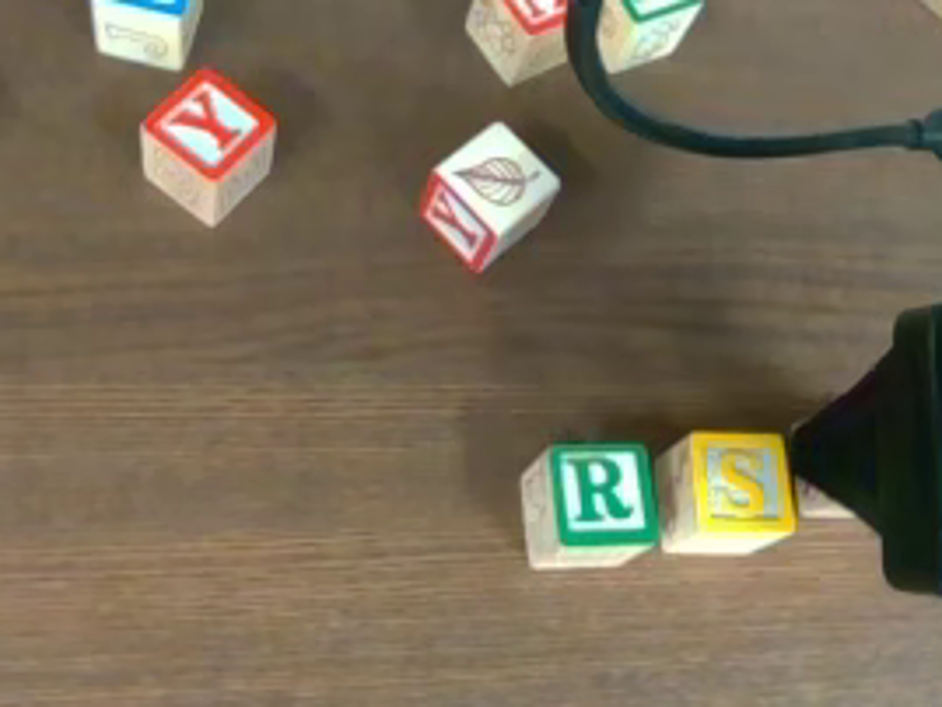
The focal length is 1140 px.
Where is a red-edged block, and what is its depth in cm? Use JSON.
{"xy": [204, 134], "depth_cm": 34.5}
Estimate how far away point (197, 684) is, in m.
0.314
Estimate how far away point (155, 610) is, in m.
0.320
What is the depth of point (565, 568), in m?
0.346
